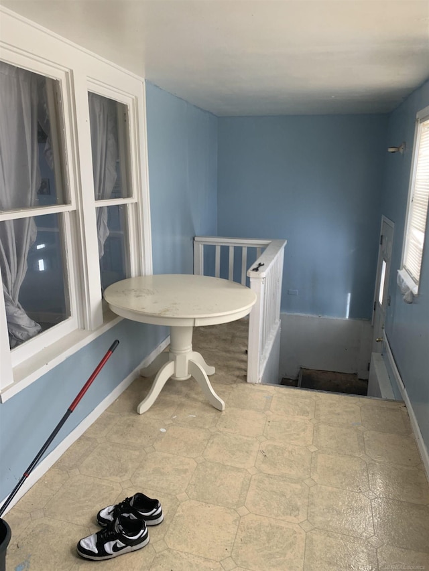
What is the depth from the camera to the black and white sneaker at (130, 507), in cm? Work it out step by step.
Edge pixels: (96, 515), (163, 515)
Real span across the line of sight ≈ 29.4 cm
Span in pixels = 163 − 96 = 67 px
Focal length ≈ 420 px
Depth = focal length × real span ÷ span in pixels = 420 × 29.4 ÷ 67 = 184.3 cm
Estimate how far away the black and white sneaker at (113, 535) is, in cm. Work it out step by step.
Edge pixels: (76, 550), (148, 527)
Real span across the line of sight ≈ 30.4 cm
Span in pixels = √((148 − 76)² + (550 − 527)²) = 76 px
Depth = focal length × real span ÷ span in pixels = 420 × 30.4 ÷ 76 = 168.0 cm
